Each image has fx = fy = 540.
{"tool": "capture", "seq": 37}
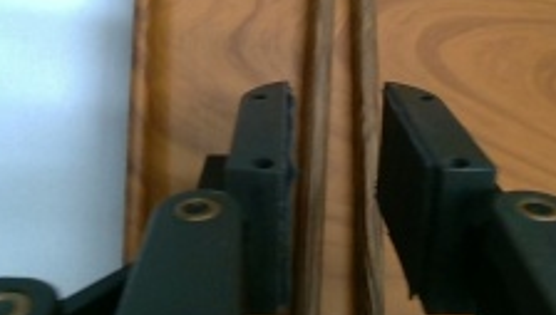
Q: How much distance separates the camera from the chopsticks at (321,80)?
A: 13.2 centimeters
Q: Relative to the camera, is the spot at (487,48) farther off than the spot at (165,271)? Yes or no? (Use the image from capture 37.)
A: yes
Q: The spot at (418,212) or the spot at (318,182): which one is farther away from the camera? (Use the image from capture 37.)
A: the spot at (318,182)
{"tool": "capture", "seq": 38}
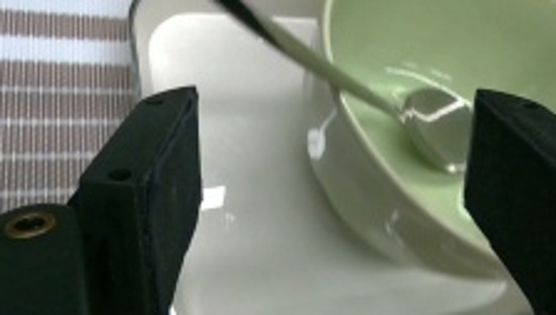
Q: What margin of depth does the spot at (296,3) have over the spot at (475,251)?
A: 9.9 centimeters
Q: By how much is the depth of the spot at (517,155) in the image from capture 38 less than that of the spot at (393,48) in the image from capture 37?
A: 5.6 centimeters
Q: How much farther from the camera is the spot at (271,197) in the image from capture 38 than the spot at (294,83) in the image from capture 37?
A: 6.2 centimeters
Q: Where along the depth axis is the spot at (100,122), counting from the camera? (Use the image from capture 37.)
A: 11.6 centimeters
